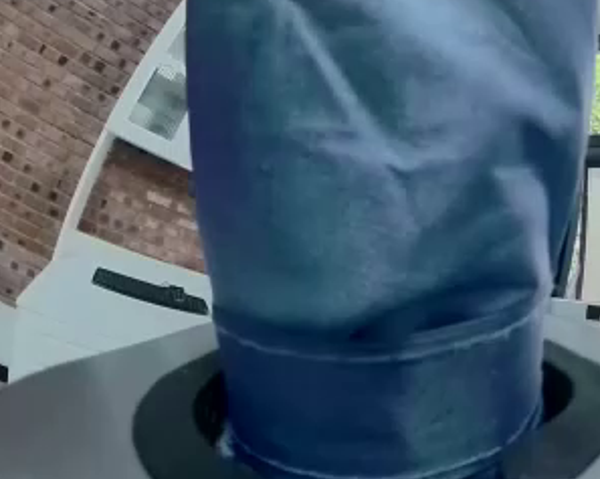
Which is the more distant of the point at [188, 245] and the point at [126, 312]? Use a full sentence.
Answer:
Looking at the point at [188, 245] and the point at [126, 312], the one further back is the point at [188, 245].
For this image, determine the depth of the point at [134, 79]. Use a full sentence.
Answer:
Along the camera's viewing axis, the point at [134, 79] is 39.1 inches out.
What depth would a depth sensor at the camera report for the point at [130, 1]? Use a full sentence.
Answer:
The point at [130, 1] is at a depth of 44.6 inches.
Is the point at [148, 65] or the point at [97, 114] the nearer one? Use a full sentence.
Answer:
Checking the point at [148, 65] against the point at [97, 114], the one with less depth is the point at [148, 65].
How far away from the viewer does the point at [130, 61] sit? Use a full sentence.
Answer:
As far as I can tell, the point at [130, 61] is 48.1 inches from the camera.
